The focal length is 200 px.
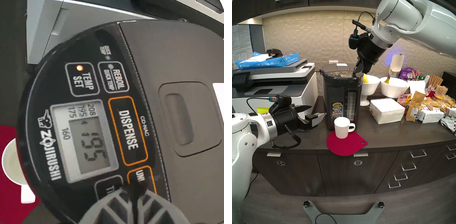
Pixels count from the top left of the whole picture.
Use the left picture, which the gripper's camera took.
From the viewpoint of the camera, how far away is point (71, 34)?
1.119ft

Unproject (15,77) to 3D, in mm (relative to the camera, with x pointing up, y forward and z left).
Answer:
(77, 435, 207)

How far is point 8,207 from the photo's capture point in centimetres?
34.4

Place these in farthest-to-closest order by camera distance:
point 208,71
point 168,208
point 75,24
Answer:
point 75,24
point 208,71
point 168,208

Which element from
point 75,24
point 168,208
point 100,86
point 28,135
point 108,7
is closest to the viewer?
point 168,208

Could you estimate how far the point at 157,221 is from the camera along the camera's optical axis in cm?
7.5

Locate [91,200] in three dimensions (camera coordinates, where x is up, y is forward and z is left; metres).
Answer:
(-0.049, 0.106, 0.012)

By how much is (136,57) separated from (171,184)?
95 mm

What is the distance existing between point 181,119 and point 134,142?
0.148 feet

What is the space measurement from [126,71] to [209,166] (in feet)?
0.33

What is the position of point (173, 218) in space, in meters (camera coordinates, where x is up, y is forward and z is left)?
(-0.044, 0.075, -0.025)

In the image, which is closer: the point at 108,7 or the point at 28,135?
the point at 28,135

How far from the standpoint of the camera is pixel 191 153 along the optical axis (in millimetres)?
140

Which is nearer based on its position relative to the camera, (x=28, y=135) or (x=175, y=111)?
(x=28, y=135)

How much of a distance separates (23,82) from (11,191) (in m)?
0.23

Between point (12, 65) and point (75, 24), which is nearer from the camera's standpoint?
point (75, 24)

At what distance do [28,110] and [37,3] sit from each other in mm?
270

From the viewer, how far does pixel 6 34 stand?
45.1cm

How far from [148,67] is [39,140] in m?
0.09

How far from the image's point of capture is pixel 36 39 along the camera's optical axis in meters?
0.34

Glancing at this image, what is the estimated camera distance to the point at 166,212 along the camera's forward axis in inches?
3.15

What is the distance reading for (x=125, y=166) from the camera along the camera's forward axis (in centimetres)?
11.8

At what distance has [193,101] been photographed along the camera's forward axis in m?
0.16
